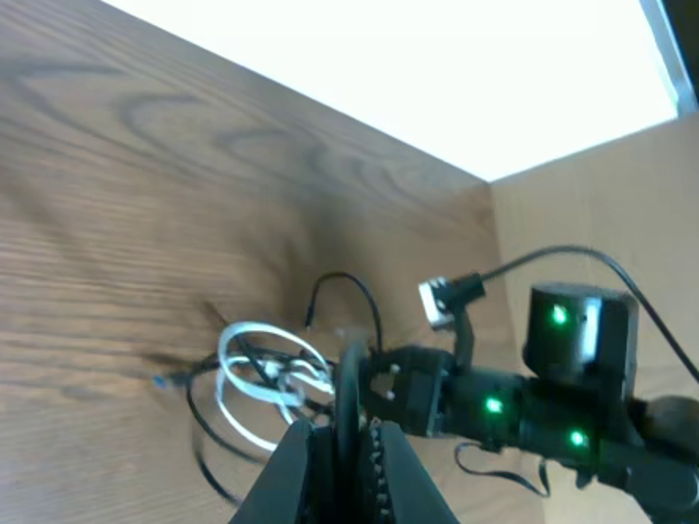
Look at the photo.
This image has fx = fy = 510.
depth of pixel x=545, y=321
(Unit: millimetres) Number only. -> 345
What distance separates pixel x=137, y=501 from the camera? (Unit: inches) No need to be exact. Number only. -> 15
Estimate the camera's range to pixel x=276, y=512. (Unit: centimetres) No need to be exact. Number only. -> 6
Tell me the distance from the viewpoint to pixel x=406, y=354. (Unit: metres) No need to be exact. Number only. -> 0.39
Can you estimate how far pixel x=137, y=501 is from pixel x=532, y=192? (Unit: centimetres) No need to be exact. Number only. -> 90
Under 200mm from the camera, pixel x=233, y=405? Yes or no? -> no
